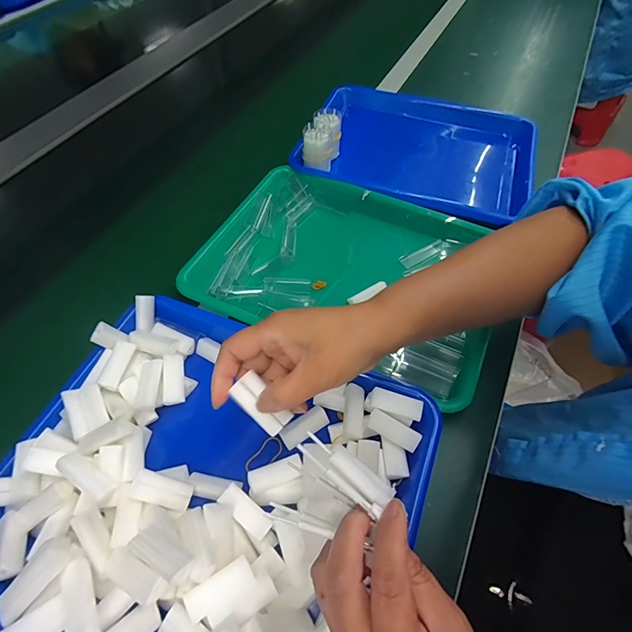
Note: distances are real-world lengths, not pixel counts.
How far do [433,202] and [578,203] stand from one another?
21.7 cm

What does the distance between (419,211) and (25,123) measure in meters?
1.861

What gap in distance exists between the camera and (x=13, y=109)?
4.985ft

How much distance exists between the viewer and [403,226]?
494mm

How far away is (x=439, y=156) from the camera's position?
607 millimetres

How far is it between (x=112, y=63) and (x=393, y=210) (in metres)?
1.601

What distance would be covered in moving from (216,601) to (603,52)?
2.098 metres

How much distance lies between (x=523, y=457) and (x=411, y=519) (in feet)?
0.329

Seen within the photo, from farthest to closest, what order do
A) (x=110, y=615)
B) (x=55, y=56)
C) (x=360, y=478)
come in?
(x=55, y=56) → (x=110, y=615) → (x=360, y=478)

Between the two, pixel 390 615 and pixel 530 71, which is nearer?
pixel 390 615

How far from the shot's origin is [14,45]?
134.0 cm

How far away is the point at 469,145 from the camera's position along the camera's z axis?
62.2 centimetres

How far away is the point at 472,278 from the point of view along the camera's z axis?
27.8cm

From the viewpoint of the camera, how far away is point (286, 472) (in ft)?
1.026

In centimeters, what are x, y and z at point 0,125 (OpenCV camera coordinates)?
(-130.8, -79.2, 155.2)

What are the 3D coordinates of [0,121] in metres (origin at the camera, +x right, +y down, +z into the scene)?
(-1.302, -0.804, 1.543)

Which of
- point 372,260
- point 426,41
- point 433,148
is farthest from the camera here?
point 426,41

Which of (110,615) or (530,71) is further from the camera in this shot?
(530,71)

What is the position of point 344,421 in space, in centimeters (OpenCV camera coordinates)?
(2.6, 9.5, 33.6)

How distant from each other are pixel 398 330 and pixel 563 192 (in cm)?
20.5

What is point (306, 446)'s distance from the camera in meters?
0.329

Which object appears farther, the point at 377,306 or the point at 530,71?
the point at 530,71

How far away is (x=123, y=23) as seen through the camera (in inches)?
55.28
